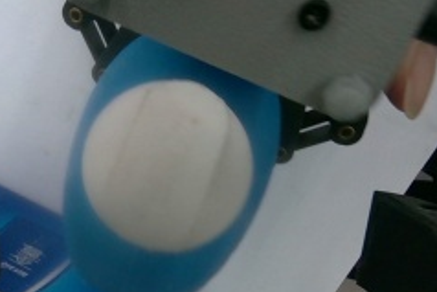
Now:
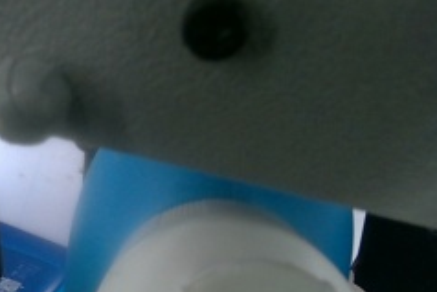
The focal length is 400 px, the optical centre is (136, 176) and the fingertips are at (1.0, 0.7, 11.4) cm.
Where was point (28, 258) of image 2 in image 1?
[47, 231]
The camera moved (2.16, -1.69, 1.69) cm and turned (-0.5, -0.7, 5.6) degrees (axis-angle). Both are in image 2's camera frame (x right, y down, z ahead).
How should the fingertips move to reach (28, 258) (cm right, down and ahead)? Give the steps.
Same point in image 1: (47, 231)
Lens distortion: small
With the camera's turn undone = (47, 231) rotated by (0.5, 0.7, -5.6) degrees = (58, 235)
Disparity in x = 58 - 28 = 30 px
Pixels from centre = 58 - 136 = -78 px
Depth = (focal length × move right - pixels from centre × move ahead) / disparity = (400 × 2.16 - (-78) × 1.69) / 30 = (864 - (-131.82)) / 30 = 995.82 / 30 = 33.2 cm
Right of the camera = (x - centre x) × depth / focal length = (28 - 136) × 33.2 / 400 = -9.0 cm
Down from the camera = (y - centre y) × depth / focal length = (258 - 176) × 33.2 / 400 = 6.8 cm
Offset = (right, down, depth) - fingertips = (-9.0, 6.8, 33.2) - (1.0, 0.7, 11.4) = (-10.0, 6.1, 21.8) cm
Between the fingers? no
